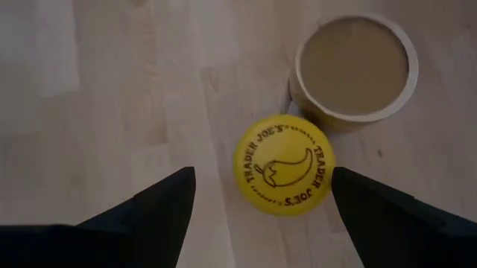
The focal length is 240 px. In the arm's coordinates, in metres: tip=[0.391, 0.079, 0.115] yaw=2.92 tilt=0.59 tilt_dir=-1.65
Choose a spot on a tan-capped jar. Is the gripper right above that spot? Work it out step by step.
Tan-capped jar: pixel (352, 71)
Going straight down, the gripper lands at: (264, 176)
Offset right in the picture ~ 0.046 m
Offset up in the picture ~ 0.054 m
Picture right, in the arm's axes = (cos(yaw), sin(yaw)) = (cos(2.92), sin(2.92)) = (-0.976, 0.220)
Picture up, in the arm's axes = (-sin(yaw), cos(yaw)) = (-0.220, -0.976)
Move = offset right * picture right + offset up * picture up = 0.046 * (-0.976, 0.220) + 0.054 * (-0.220, -0.976) = (-0.057, -0.043) m
New position = tip + move = (0.391, 0.079) + (-0.057, -0.043) = (0.334, 0.036) m
Distance to move = sqrt((-0.057)**2 + (-0.043)**2) = 0.071 m
Lined up (within 0.02 m)? 0.071 >= 0.02, so no
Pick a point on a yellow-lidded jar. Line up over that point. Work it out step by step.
Yellow-lidded jar: pixel (283, 164)
Going straight down, the gripper lands at: (264, 176)
Offset right in the picture ~ 0.009 m
Offset up in the picture ~ 0.006 m
Picture right, in the arm's axes = (cos(yaw), sin(yaw)) = (cos(2.92), sin(2.92)) = (-0.976, 0.220)
Picture up, in the arm's axes = (-sin(yaw), cos(yaw)) = (-0.220, -0.976)
Move = offset right * picture right + offset up * picture up = 0.009 * (-0.976, 0.220) + 0.006 * (-0.220, -0.976) = (-0.010, -0.004) m
New position = tip + move = (0.391, 0.079) + (-0.010, -0.004) = (0.381, 0.075) m
Distance to move = sqrt((-0.010)**2 + (-0.004)**2) = 0.011 m
Lined up to begin with (within 0.02 m)? 0.011 < 0.02, so yes
